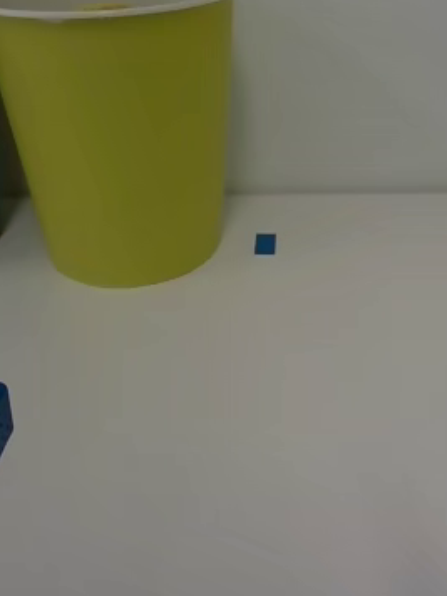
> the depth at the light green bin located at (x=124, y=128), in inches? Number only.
18.3
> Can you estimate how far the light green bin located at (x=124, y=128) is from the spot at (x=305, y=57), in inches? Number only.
9.4
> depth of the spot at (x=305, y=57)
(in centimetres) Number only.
61.5
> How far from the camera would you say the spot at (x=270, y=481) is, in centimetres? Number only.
39.3
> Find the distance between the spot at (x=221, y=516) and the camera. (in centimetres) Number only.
37.6
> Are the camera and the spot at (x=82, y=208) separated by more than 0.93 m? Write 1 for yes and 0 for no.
0
